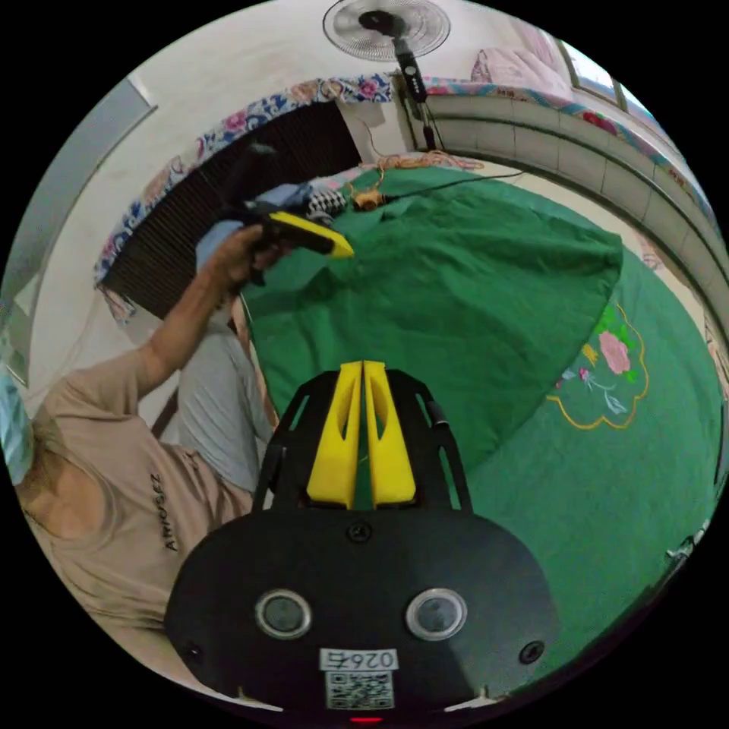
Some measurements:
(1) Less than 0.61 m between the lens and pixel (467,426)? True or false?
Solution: true
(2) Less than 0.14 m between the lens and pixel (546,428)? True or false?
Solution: false
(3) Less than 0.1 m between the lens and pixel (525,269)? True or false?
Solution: false
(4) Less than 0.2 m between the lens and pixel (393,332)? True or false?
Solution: false
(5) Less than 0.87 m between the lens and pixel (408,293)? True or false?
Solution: true
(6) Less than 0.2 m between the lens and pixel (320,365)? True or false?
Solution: false
